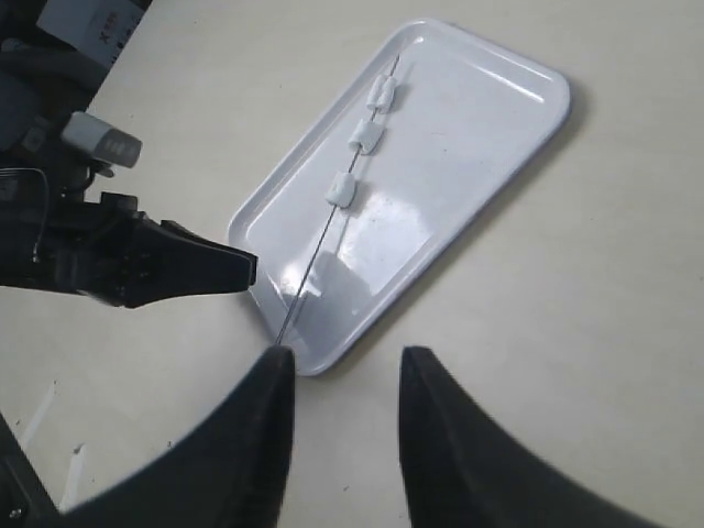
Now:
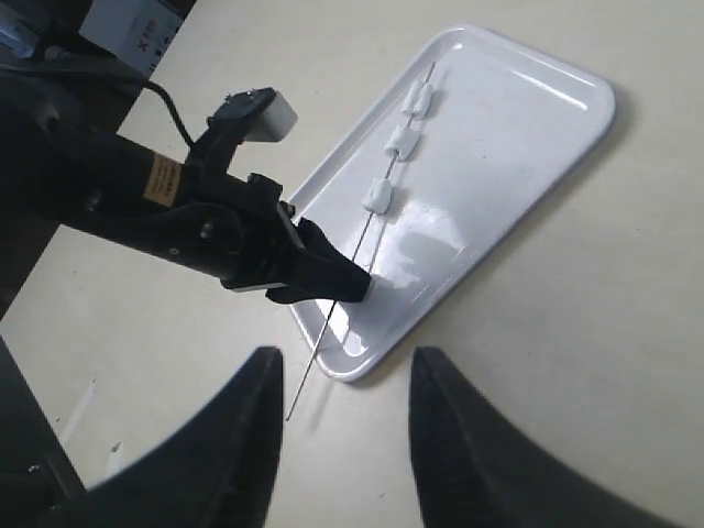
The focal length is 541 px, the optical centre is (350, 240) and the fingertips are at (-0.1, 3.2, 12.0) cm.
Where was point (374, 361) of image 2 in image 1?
[337, 356]
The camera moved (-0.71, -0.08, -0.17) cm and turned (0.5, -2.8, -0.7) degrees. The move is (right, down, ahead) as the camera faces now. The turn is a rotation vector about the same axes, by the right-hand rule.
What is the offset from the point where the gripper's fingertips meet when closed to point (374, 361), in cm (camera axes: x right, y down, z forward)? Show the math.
In image 1: (337, 356)
Lens distortion: small, but the point shifts too little to triangulate reliably
Depth ≈ 34.7 cm
Right of the camera = (x - centre x) · depth / focal length = (374 - 350) · 34.7 / 541 = 1.5 cm
Down from the camera = (y - centre y) · depth / focal length = (361 - 240) · 34.7 / 541 = 7.8 cm
Offset = (right, down, depth) - fingertips = (1.5, 7.8, 34.7) - (-0.1, 3.2, 12.0) = (1.6, 4.6, 22.7) cm
Between the fingers? no
